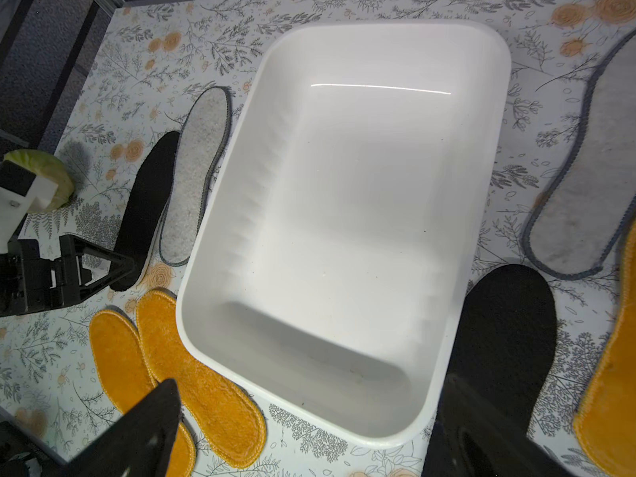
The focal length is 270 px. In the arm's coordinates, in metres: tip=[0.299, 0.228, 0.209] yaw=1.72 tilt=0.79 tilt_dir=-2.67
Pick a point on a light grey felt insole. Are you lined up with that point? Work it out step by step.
Light grey felt insole: at (559, 234)
Spot straight below the gripper: (365, 348)
Error right in the picture ~ 0.180 m
Error up in the picture ~ 0.097 m
Picture right, in the arm's axes = (cos(yaw), sin(yaw)) = (cos(1.72), sin(1.72)) = (-0.149, 0.989)
Picture up, in the arm's axes = (-sin(yaw), cos(yaw)) = (-0.989, -0.149)
Move = error right * picture right + error up * picture up = 0.180 * (-0.149, 0.989) + 0.097 * (-0.989, -0.149) = (-0.123, 0.164) m
Target = tip + move = (0.299, 0.228) + (-0.123, 0.164) = (0.176, 0.392) m
Length of the move = sqrt((-0.123)**2 + 0.164**2) = 0.205 m
Lined up (within 0.02 m)? 0.205 >= 0.02, so no
